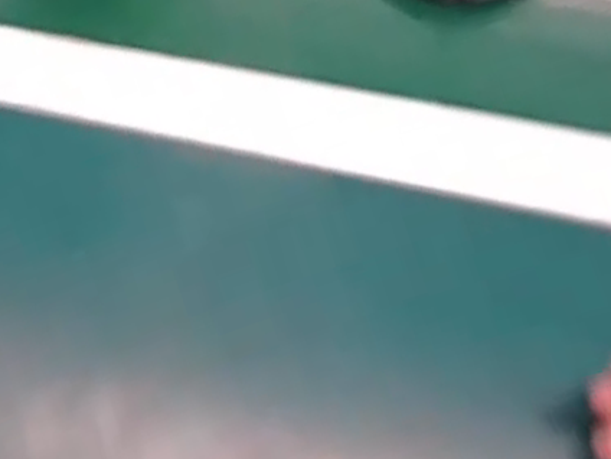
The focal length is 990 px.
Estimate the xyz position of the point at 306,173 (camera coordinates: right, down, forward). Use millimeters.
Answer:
(-1, -27, 474)

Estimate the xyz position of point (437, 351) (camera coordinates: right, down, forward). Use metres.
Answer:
(0.057, 0.052, 0.466)

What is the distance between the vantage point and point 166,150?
0.487 meters

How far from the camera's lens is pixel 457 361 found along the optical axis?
46.6 cm

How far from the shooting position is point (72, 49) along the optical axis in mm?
508

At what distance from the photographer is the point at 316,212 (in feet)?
1.548

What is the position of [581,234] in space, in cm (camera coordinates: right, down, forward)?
(12.3, 0.0, 47.0)

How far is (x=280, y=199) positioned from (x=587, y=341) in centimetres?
14.9

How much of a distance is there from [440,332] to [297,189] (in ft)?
0.297

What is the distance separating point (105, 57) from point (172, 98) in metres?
0.045

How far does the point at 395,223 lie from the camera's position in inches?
18.59

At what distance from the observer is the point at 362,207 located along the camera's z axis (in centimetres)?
47.2

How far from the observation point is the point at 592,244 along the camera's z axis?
1.537ft

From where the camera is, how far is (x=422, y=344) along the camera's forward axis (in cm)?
46.6

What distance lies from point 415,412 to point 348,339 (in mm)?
42

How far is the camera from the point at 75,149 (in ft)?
1.619
